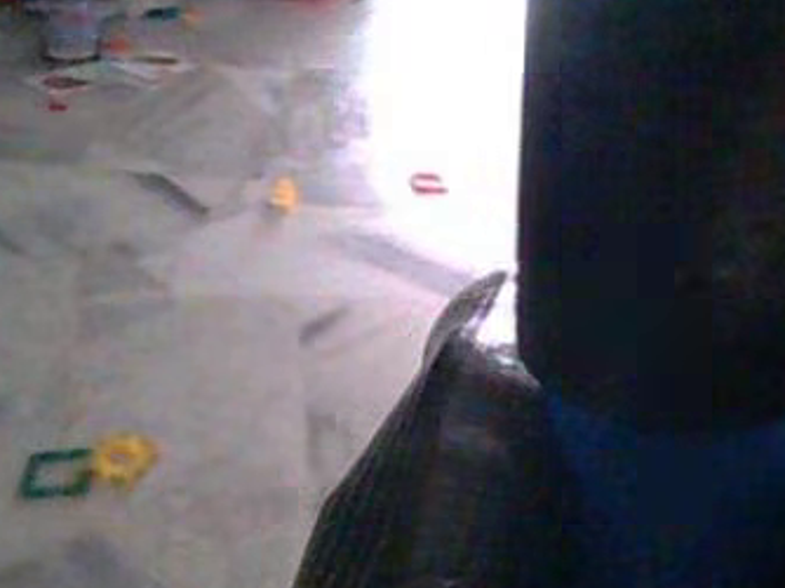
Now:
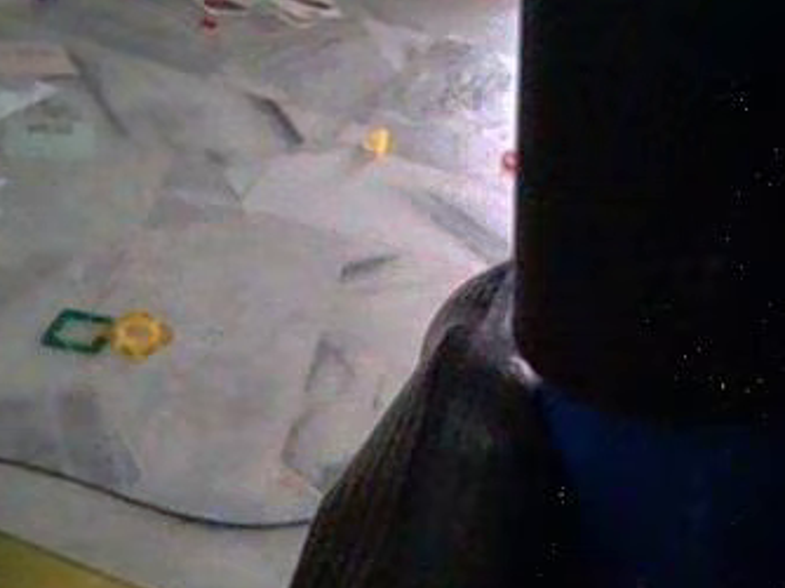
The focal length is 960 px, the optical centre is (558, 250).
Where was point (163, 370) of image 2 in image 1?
[161, 489]
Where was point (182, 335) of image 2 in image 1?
[166, 447]
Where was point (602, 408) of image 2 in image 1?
on the gripper
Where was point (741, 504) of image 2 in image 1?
on the gripper
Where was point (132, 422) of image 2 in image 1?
[152, 552]
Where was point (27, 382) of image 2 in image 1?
[22, 542]
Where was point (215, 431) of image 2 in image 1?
[240, 537]
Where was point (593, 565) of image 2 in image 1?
on the gripper
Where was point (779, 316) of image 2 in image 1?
on the gripper
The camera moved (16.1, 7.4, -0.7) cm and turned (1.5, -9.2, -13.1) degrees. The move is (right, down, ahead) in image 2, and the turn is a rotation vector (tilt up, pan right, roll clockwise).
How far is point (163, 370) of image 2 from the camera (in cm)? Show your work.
In image 1: (161, 489)
Lens distortion: small
Without the rotation = (161, 489) rotated by (-1.5, 9.2, 13.1) degrees = (285, 427)
Shift in x = 285 - 163 = 122 px
Pixels from centre = 285 - 558 = -273 px
Depth = (focal length * move right - pixels from centre * move ahead) / shift = (960 * 16.1 - (-273) * (-0.7)) / 122 = (15456 - 191.1) / 122 = 15264.9 / 122 = 125.1 cm
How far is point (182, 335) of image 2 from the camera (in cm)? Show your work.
In image 1: (166, 447)
Lens distortion: small
Without the rotation = (166, 447) rotated by (-1.5, 9.2, 13.1) degrees = (299, 389)
Shift in x = 299 - 182 = 117 px
Pixels from centre = 299 - 558 = -259 px
Depth = (focal length * move right - pixels from centre * move ahead) / shift = (960 * 16.1 - (-259) * (-0.7)) / 117 = (15456 - 181.3) / 117 = 15274.7 / 117 = 130.6 cm
